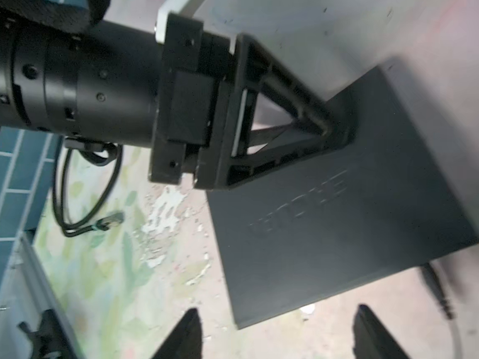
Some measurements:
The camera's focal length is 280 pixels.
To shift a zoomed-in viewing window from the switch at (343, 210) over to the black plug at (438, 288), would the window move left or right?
right
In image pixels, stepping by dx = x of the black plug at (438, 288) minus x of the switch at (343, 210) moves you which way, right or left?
right
